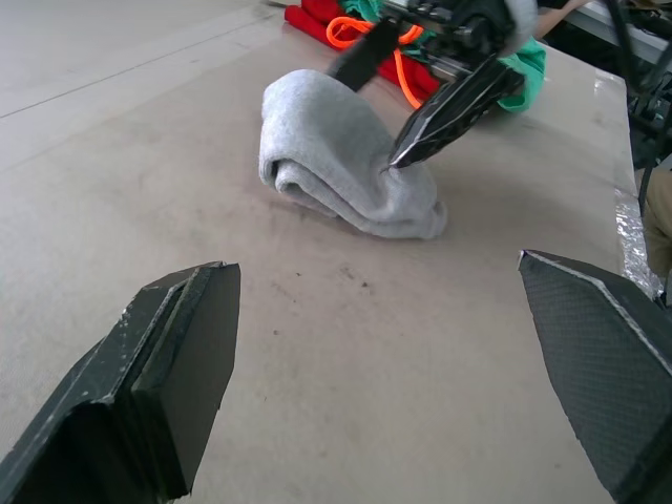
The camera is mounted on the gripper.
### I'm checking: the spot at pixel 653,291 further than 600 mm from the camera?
no

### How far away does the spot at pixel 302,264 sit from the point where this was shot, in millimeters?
195 mm

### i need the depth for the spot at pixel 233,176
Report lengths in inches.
8.7 in

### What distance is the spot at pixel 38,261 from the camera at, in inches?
6.3 in

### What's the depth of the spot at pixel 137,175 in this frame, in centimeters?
20.4 cm

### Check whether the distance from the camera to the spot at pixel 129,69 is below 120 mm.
no

